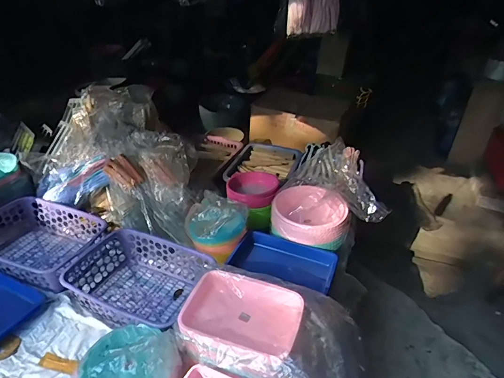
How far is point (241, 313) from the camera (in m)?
0.944
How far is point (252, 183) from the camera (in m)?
1.456
